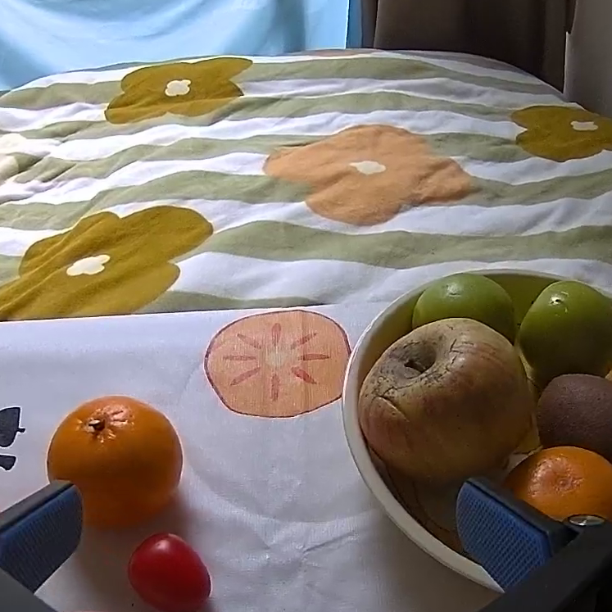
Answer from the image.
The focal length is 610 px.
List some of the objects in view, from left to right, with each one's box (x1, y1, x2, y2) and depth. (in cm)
- orange fruit: [47, 396, 183, 528]; 24.7 cm
- orange fruit: [204, 310, 350, 418]; 33.9 cm
- green lime: [412, 273, 516, 342]; 29.4 cm

